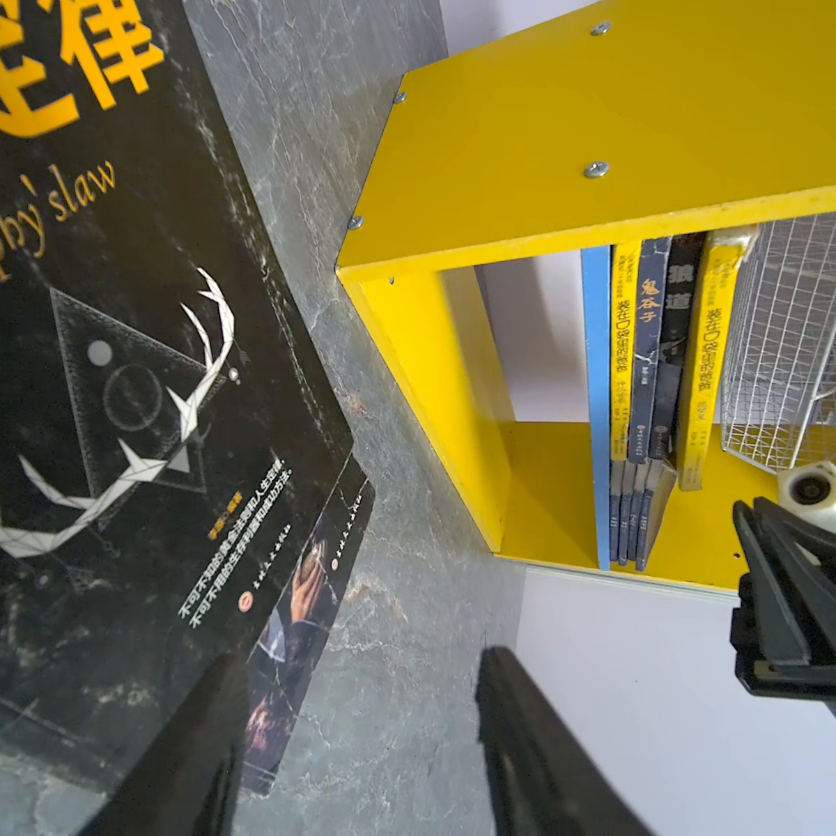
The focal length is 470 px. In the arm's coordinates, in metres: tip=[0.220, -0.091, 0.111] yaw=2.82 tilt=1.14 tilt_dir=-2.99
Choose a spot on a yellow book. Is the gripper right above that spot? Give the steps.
Yellow book: pixel (730, 242)
Where the gripper would land: (114, 610)
Offset right in the image ≈ 0.194 m
Offset up in the image ≈ 0.120 m
Image right, in the arm's axes = (cos(yaw), sin(yaw)) = (cos(2.82), sin(2.82)) = (-0.949, 0.316)
Image up, in the arm's axes = (-sin(yaw), cos(yaw)) = (-0.316, -0.949)
Move = offset right · image right + offset up · image up = 0.194 · (-0.949, 0.316) + 0.120 · (-0.316, -0.949) = (-0.222, -0.053) m
Goal = tip + move = (0.220, -0.091) + (-0.222, -0.053) = (-0.002, -0.144) m
Distance to move = √((-0.222)² + (-0.053)²) = 0.228 m
Lined up (within 0.02 m)? 0.228 ≥ 0.02, so no
